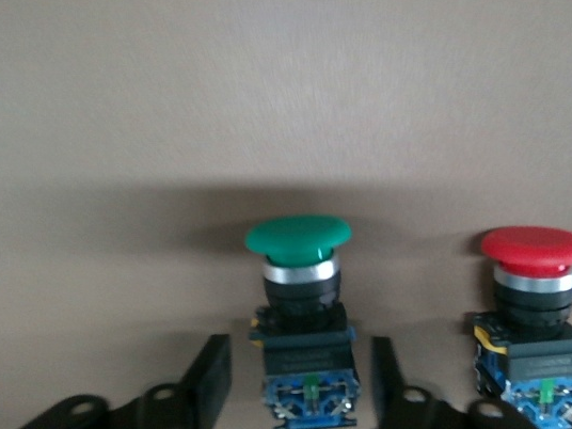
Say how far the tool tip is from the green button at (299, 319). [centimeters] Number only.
2.0
